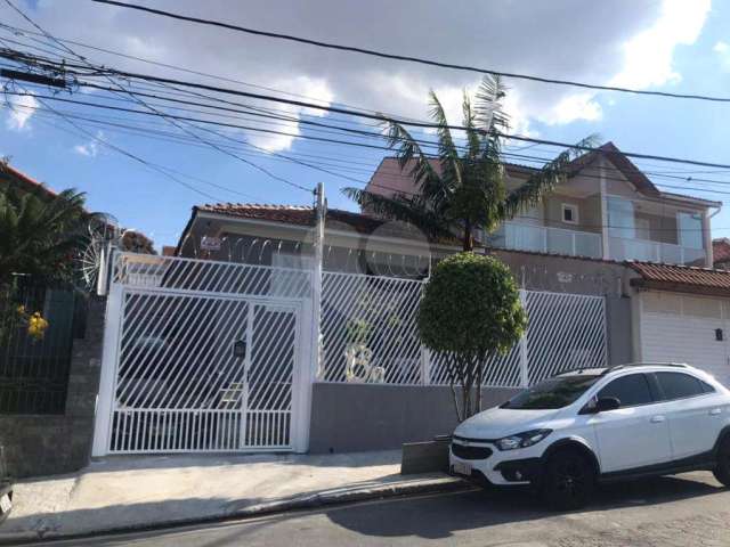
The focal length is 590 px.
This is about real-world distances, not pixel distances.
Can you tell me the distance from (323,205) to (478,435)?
5.95m

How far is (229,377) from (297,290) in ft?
5.56

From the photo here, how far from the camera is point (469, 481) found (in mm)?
6484

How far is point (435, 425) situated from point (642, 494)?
356cm

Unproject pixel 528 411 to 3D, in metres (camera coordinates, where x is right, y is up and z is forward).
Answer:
(1.85, -1.57, 6.71)

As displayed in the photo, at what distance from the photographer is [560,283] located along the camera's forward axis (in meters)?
11.9

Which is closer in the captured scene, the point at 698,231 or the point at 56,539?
the point at 56,539

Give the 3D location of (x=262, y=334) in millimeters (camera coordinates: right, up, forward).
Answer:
(-1562, -934, 9055)

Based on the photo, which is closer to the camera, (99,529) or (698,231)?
(99,529)

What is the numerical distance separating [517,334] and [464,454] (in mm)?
2346

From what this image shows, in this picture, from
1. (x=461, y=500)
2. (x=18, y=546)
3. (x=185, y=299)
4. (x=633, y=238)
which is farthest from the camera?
(x=633, y=238)

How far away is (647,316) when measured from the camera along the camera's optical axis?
476 inches

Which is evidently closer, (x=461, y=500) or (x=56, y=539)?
(x=56, y=539)

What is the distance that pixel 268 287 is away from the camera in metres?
9.23

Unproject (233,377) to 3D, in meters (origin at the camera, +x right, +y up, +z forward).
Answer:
(-1.95, -1.55, 8.78)

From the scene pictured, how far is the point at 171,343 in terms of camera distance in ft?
28.2

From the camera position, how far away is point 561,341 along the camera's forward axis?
10977 mm

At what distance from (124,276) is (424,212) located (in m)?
7.12

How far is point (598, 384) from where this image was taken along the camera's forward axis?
6824 millimetres

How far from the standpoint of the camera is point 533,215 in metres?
22.1

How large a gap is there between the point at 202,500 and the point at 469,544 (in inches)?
123

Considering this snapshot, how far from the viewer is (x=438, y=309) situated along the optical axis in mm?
8352

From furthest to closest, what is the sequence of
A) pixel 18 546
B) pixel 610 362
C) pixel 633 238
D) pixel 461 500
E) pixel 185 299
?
pixel 633 238
pixel 610 362
pixel 185 299
pixel 461 500
pixel 18 546
